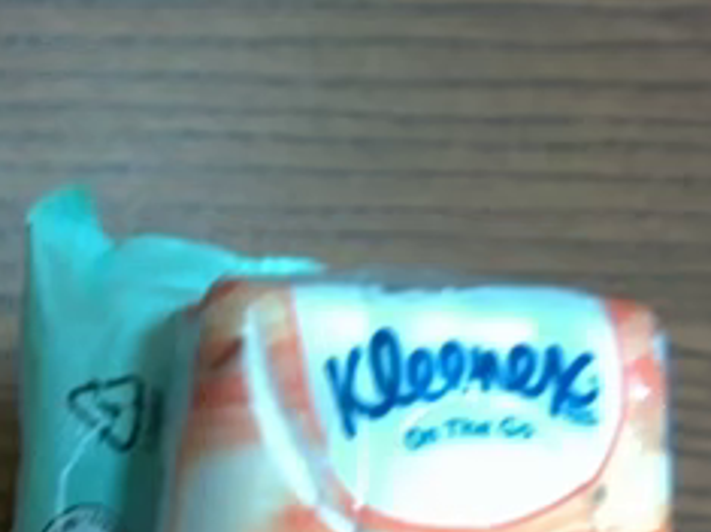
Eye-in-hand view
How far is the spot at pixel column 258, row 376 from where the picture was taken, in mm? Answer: 92 millimetres
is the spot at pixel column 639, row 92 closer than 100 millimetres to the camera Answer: No
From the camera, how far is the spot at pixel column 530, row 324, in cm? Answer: 10.1 centimetres
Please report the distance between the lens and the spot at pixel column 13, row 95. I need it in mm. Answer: 212 millimetres
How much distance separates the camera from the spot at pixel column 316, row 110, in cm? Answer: 24.0 centimetres
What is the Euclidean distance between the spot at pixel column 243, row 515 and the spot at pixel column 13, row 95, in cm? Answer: 15.2 centimetres
